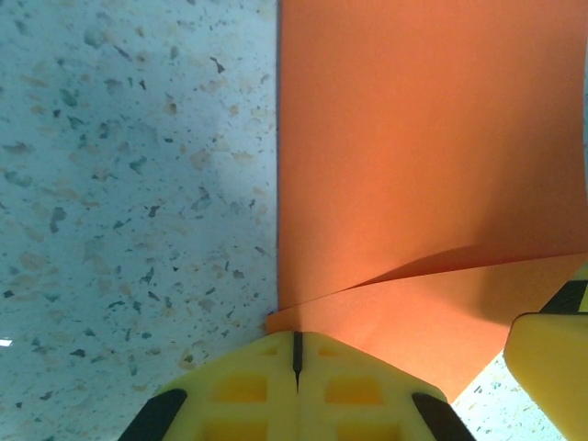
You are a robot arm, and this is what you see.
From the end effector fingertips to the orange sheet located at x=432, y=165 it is 6 cm.
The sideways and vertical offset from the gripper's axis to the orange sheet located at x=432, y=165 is 4 cm to the right and 4 cm up.
